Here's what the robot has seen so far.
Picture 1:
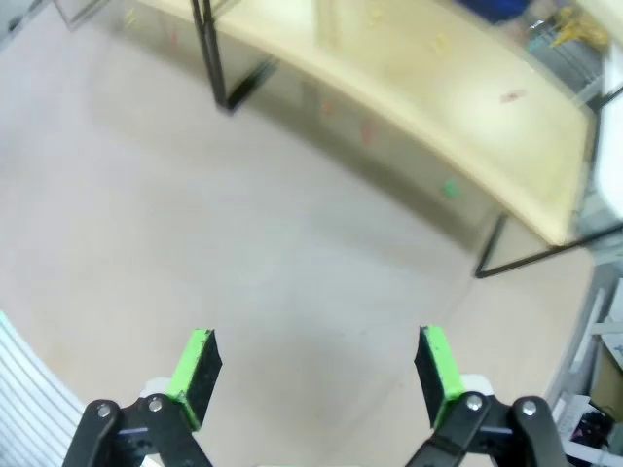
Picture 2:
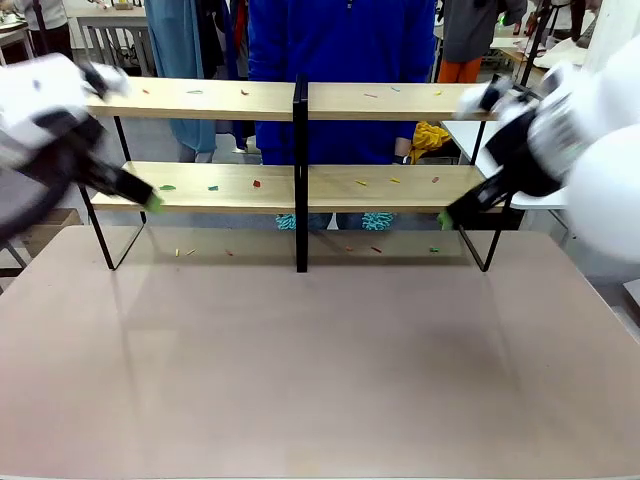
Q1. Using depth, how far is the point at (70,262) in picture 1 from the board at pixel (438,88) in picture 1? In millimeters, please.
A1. Approx. 477 mm

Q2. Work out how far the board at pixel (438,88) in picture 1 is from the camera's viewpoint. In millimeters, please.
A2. Approx. 288 mm

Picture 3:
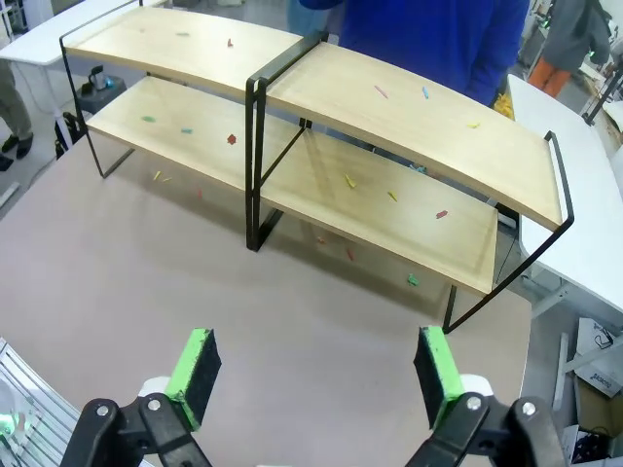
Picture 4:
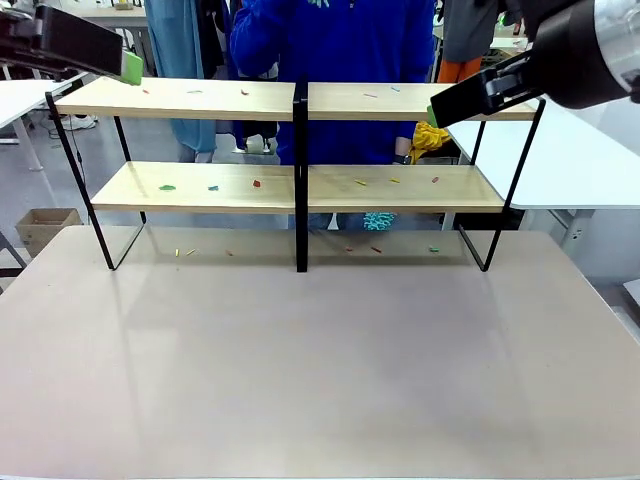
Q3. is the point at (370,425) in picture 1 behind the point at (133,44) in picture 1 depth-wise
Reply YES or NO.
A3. NO

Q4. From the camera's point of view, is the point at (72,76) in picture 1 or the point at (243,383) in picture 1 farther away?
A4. The point at (72,76) in picture 1

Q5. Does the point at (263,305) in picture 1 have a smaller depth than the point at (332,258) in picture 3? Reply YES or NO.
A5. YES

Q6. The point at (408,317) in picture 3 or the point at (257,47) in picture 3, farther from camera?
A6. The point at (408,317) in picture 3

